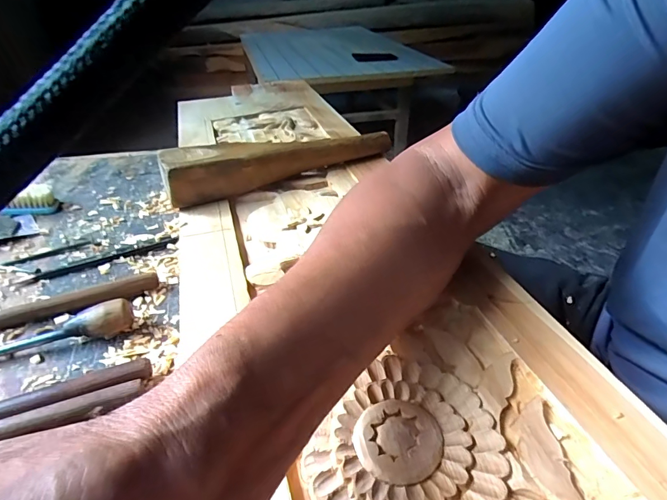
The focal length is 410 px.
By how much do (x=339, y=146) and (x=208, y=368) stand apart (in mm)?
395

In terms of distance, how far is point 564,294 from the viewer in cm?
50.1

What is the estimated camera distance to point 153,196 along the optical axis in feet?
1.833

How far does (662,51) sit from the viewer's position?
0.204 metres

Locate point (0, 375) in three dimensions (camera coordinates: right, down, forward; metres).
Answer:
(-0.259, 0.097, 0.320)

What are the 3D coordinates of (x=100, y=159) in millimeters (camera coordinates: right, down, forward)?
(-365, -142, 645)

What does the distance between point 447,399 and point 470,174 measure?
143 millimetres

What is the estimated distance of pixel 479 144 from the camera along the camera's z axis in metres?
0.266

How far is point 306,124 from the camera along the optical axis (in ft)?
2.150

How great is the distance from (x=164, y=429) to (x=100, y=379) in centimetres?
21.7

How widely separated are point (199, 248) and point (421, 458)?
257mm

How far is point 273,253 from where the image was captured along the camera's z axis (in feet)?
1.224

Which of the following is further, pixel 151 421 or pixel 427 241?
pixel 427 241

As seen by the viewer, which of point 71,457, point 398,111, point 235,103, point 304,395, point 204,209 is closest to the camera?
point 71,457

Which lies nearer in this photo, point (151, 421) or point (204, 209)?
point (151, 421)

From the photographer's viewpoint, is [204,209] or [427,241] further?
[204,209]

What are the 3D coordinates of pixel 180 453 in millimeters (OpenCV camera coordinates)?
(-45, 59, 120)

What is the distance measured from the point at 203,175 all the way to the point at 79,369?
0.662ft

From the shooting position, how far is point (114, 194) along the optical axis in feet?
1.836

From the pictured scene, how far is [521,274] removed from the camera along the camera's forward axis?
51.9 centimetres

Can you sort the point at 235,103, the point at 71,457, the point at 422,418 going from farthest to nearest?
1. the point at 235,103
2. the point at 422,418
3. the point at 71,457

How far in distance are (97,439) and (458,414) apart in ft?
0.610

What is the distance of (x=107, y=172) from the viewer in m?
0.613
